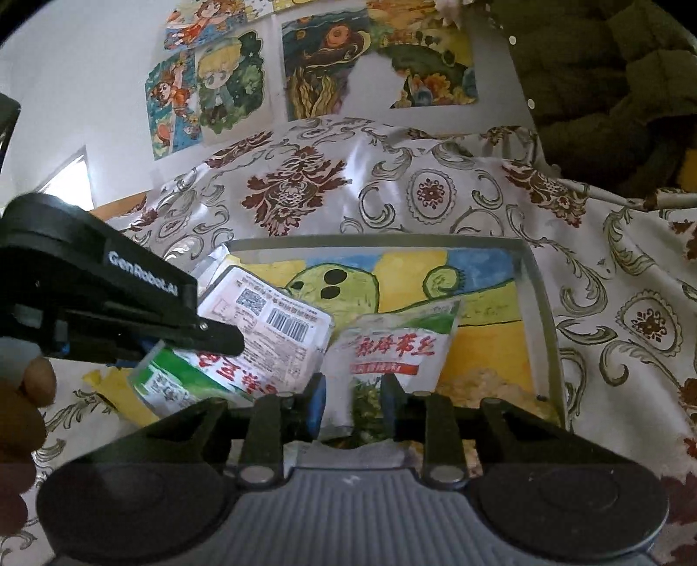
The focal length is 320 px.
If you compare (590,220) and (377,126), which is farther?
(377,126)

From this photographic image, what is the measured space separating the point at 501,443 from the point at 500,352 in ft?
0.56

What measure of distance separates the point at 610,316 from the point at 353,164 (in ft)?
1.23

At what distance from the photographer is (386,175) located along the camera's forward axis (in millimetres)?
413

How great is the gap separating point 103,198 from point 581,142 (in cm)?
163.3

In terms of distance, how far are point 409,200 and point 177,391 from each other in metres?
0.34

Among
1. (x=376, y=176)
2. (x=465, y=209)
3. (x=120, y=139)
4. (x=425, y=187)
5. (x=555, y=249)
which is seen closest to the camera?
(x=555, y=249)

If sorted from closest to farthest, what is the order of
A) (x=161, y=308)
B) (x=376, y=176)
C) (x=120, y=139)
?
(x=161, y=308)
(x=376, y=176)
(x=120, y=139)

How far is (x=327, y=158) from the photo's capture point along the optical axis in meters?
0.46

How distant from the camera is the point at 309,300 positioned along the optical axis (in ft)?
1.03

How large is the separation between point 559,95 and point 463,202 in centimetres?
32.4

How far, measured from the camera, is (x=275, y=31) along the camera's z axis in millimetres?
684

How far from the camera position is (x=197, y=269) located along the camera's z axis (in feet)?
1.22

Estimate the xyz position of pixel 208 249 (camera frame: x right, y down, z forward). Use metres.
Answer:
(-0.192, -0.068, 0.399)

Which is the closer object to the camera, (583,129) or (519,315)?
(519,315)

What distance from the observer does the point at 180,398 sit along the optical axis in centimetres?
13.9

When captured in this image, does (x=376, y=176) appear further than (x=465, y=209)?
Yes

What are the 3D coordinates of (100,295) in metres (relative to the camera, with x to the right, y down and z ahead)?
(-0.082, -0.002, 0.082)

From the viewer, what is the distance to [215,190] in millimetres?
470

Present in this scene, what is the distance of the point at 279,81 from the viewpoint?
0.76m

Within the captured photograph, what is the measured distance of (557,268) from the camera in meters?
0.29

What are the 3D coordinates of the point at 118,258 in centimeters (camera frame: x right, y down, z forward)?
(-7.4, -1.3, 8.2)

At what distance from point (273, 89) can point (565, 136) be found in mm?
773
